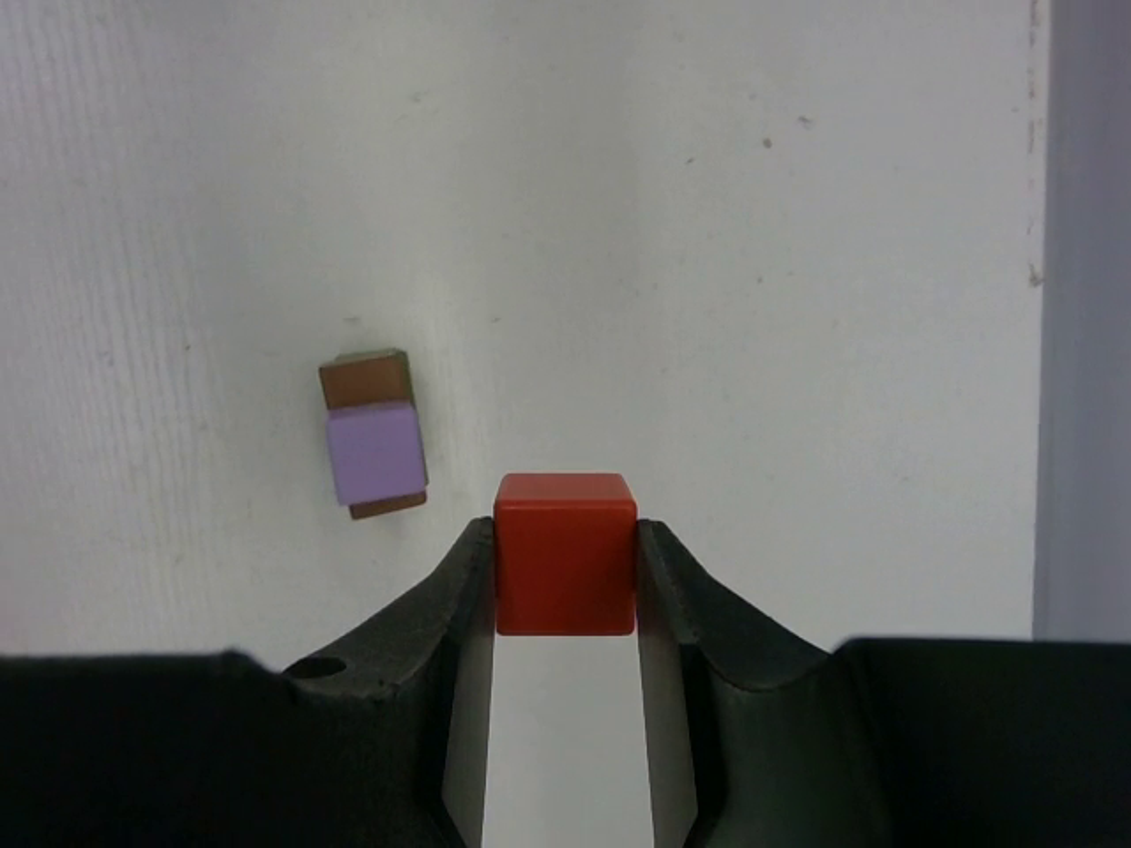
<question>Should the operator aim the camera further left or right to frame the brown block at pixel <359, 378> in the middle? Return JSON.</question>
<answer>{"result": "left"}</answer>
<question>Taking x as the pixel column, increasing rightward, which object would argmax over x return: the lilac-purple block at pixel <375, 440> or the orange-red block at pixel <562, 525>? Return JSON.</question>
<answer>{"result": "the orange-red block"}</answer>
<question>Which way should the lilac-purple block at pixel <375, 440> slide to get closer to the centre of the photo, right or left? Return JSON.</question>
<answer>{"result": "right"}</answer>
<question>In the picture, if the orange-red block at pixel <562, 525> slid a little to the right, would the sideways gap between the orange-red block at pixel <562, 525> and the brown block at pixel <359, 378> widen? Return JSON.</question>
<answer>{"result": "yes"}</answer>
